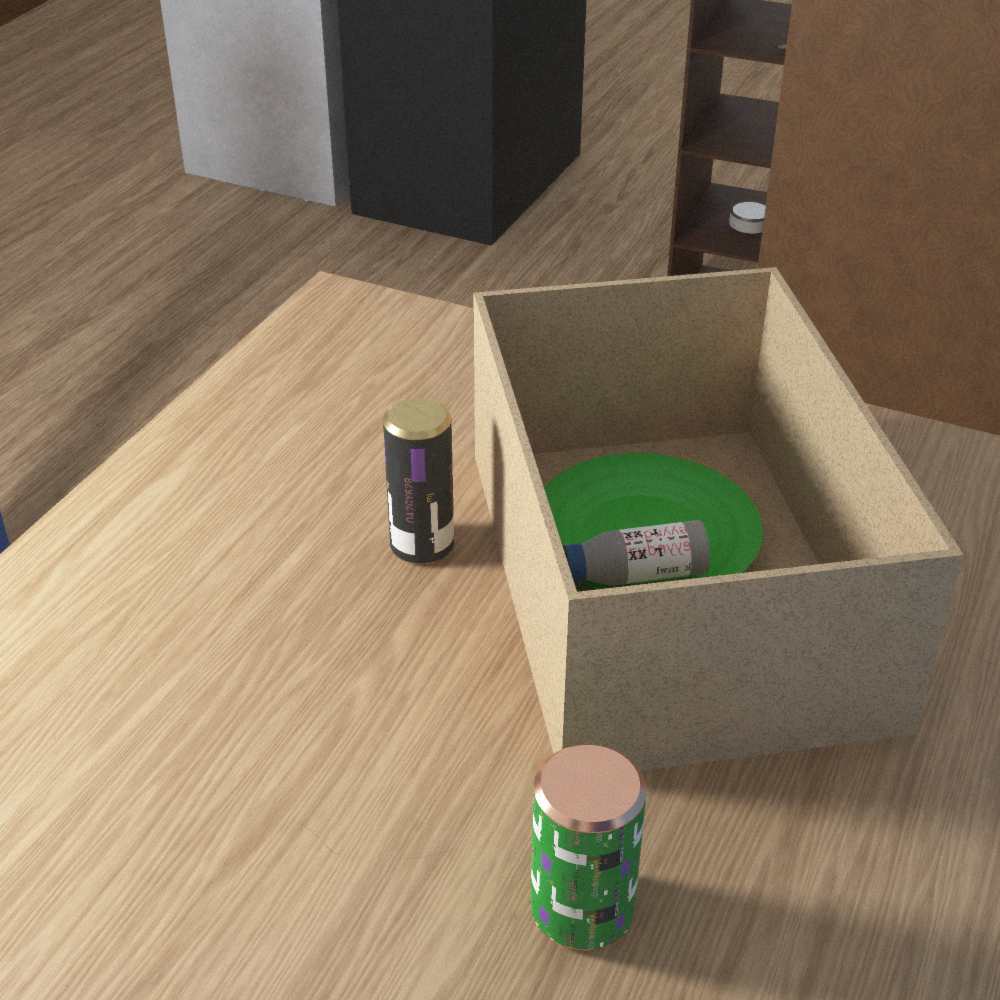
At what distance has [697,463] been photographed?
1.245m

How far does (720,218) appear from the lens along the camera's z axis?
3008mm

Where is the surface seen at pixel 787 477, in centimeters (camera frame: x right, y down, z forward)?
(24.5, -1.9, 122.4)

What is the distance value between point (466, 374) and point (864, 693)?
21.85 inches

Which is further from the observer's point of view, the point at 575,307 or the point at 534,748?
the point at 575,307

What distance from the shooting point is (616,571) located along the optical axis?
3.620 ft

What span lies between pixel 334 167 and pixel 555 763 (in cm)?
279.3

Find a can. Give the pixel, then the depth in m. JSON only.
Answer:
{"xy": [419, 480], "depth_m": 1.114}

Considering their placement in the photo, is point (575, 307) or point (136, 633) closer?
point (136, 633)

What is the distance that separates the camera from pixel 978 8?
2.116m

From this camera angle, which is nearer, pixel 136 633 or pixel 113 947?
pixel 113 947

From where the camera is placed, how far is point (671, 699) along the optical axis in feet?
3.156

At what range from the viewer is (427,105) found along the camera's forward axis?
3.201m

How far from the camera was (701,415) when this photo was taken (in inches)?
50.93

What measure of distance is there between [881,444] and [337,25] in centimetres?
256.9

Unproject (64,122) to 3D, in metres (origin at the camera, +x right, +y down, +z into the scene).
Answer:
(-1.179, -1.022, 3.883)

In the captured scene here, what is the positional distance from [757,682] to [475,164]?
2.446 meters

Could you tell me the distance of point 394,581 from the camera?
1.157m
